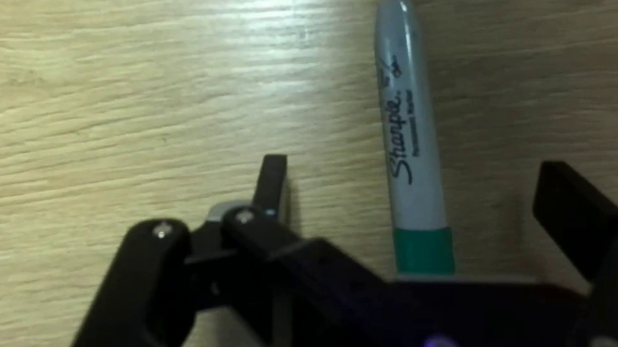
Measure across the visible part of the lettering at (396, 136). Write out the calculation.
Physical size ≈ 3.0 cm
Edge pixels: (393, 97), (400, 175)
Size in the image = √((400 − 393)² + (175 − 97)²) = 78 px
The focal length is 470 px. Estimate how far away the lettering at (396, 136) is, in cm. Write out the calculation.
Distance = focal length × physical size / size in the image = 470 × 3.0 / 78 = 18.1 cm
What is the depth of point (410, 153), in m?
0.179
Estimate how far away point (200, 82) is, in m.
0.191
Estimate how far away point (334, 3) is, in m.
0.192
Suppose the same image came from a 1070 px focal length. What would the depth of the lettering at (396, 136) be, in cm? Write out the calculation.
Distance = focal length × physical size / size in the image = 1070 × 3.0 / 78 = 41.2 cm
